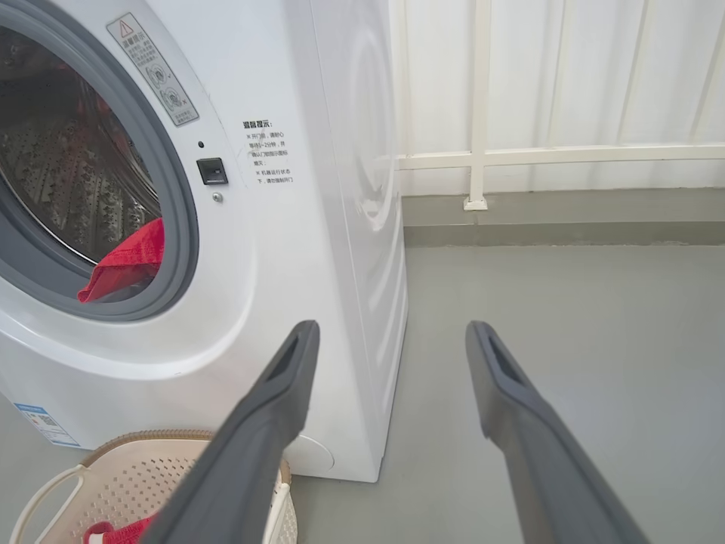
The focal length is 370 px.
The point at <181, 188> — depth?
Somewhere near 32.0 cm.
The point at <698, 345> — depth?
Somewhere near 63.6 cm.
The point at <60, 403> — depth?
Somewhere near 52.9 cm.
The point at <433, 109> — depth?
Somewhere near 94.5 cm.
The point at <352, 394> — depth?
Somewhere near 39.4 cm.
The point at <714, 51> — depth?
Somewhere near 79.1 cm.
